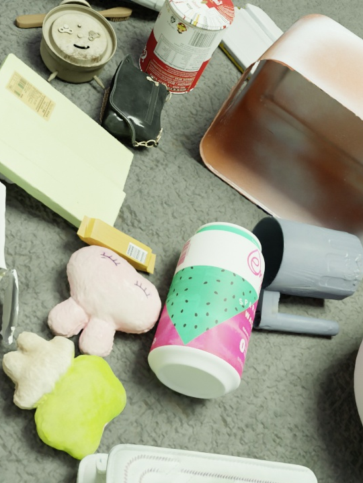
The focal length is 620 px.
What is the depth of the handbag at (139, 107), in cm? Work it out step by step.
Edge pixels: (149, 76), (117, 138)
Physical size: about 8.5 cm
Apparent size = sqrt((149 - 117)^2 + (138 - 76)^2) = 70 px
Distance from the camera = focal length * physical size / apparent size = 620 * 8.5 / 70 = 75.3 cm
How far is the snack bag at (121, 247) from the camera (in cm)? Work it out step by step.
Edge pixels: (79, 224), (155, 264)
Physical size: about 8.9 cm
Apparent size = sqrt((155 - 79)^2 + (264 - 224)^2) = 86 px
Distance from the camera = focal length * physical size / apparent size = 620 * 8.9 / 86 = 64.2 cm
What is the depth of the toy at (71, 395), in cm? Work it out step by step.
Edge pixels: (4, 354), (108, 423)
Physical size: about 11.2 cm
Apparent size = sqrt((108 - 4)^2 + (423 - 354)^2) = 125 px
Distance from the camera = focal length * physical size / apparent size = 620 * 11.2 / 125 = 55.6 cm
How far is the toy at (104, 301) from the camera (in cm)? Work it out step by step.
Edge pixels: (66, 265), (154, 325)
Physical size: about 10.6 cm
Apparent size = sqrt((154 - 66)^2 + (325 - 265)^2) = 107 px
Distance from the camera = focal length * physical size / apparent size = 620 * 10.6 / 107 = 61.4 cm
